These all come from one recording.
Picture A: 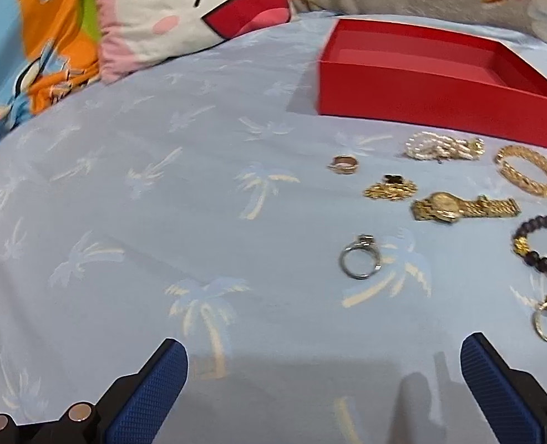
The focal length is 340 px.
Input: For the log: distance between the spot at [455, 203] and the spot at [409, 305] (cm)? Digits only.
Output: 7.8
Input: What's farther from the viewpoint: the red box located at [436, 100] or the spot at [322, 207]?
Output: red box located at [436, 100]
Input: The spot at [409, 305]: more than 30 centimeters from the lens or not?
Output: No
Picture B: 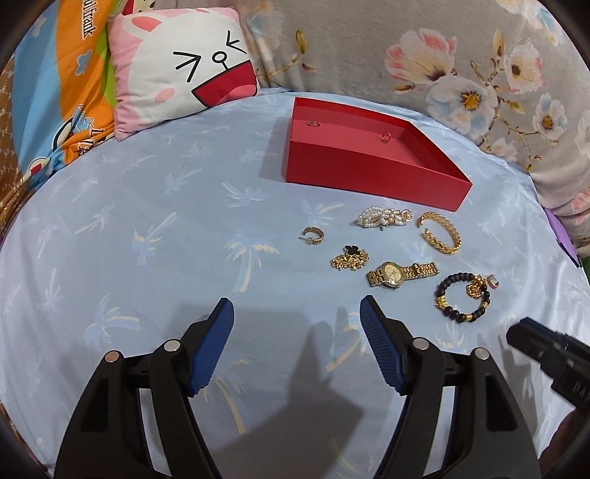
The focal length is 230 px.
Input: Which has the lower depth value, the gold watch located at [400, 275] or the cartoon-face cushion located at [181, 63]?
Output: gold watch
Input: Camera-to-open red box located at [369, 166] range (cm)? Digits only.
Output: 22.2
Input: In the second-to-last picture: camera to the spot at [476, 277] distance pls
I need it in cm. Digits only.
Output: 15.0
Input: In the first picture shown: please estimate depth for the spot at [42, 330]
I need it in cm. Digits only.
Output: 14.8
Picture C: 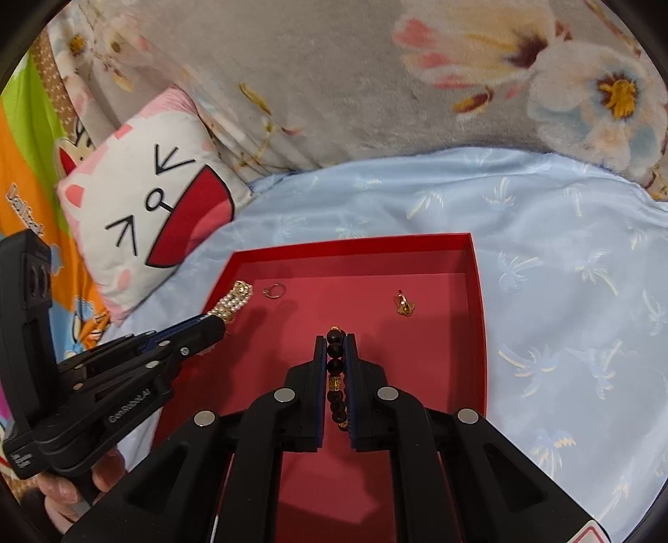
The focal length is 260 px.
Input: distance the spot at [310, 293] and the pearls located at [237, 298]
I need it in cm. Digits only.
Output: 9.3
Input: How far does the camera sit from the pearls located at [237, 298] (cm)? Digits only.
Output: 18.1
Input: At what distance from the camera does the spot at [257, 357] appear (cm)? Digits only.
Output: 23.5
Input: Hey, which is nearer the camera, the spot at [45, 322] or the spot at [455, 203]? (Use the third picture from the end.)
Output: spot at [45, 322]
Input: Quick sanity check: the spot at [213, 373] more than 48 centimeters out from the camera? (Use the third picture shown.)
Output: No
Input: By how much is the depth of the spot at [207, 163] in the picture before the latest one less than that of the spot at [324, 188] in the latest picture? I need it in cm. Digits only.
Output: 9.4
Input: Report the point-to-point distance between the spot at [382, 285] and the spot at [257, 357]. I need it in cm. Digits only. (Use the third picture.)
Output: 13.8
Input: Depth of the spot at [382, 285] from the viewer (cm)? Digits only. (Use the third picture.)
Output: 23.8
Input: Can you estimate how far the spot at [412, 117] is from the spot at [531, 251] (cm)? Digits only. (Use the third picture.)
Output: 21.0
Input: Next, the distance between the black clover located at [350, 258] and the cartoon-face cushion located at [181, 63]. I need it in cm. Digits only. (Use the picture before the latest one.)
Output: 46.3
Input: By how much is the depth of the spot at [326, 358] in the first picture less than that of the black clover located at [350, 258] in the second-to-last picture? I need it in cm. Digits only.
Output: 4.7
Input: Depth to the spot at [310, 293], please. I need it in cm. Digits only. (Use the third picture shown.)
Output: 26.1
